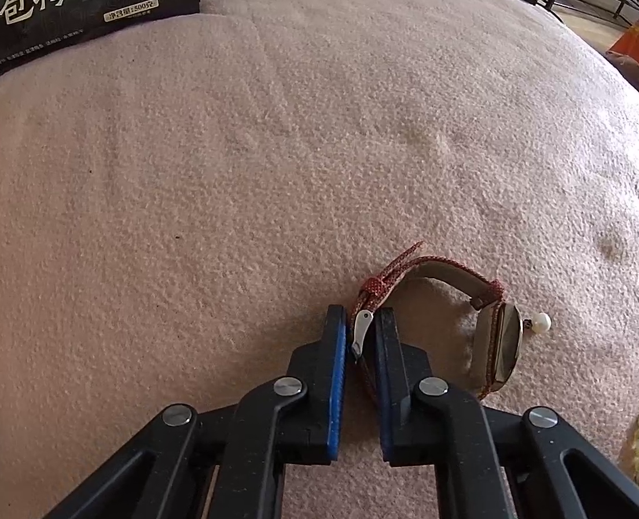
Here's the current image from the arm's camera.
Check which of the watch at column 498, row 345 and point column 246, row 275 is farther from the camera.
point column 246, row 275
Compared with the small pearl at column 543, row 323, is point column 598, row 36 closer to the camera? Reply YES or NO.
NO
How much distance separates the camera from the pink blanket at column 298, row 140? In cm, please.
around 16.3 centimetres
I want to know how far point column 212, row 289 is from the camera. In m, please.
around 0.126 metres
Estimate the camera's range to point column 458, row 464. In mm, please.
around 56 millimetres
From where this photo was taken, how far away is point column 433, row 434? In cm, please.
around 6.9 centimetres
